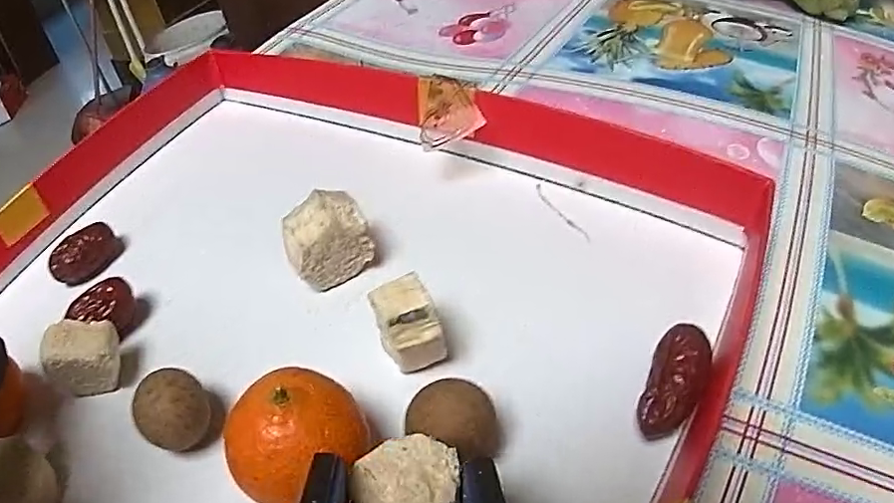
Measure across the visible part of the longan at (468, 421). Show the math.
Actual size ≈ 2.2 cm
Opposite edges: (414, 396), (502, 437)
Apparent size = √((502 - 414)² + (437 - 396)²) = 97 px
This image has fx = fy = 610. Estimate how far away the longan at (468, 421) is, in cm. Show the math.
Distance = focal length × actual size / apparent size = 610 × 2.2 / 97 = 13.8 cm
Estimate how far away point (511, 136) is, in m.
0.206
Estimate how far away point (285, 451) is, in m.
0.120
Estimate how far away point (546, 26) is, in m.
0.303
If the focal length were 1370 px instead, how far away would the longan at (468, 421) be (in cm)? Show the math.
Distance = focal length × actual size / apparent size = 1370 × 2.2 / 97 = 31.1 cm
